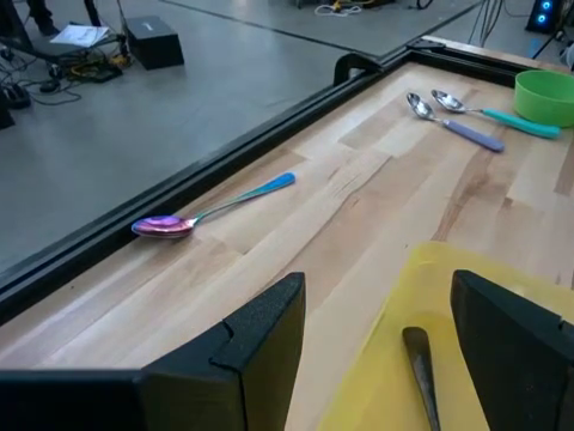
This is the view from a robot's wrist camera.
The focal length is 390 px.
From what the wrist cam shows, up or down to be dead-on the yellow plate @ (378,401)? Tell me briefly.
Down.
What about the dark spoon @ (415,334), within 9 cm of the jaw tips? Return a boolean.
False
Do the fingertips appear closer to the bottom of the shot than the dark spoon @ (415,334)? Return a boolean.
False.
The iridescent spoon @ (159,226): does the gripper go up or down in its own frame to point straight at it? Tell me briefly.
The gripper should go down.
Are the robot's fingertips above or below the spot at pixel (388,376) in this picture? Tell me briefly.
In the picture, the robot's fingertips are above the spot at pixel (388,376).
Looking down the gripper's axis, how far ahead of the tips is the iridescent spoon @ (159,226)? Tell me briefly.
Close to 23.2 cm.
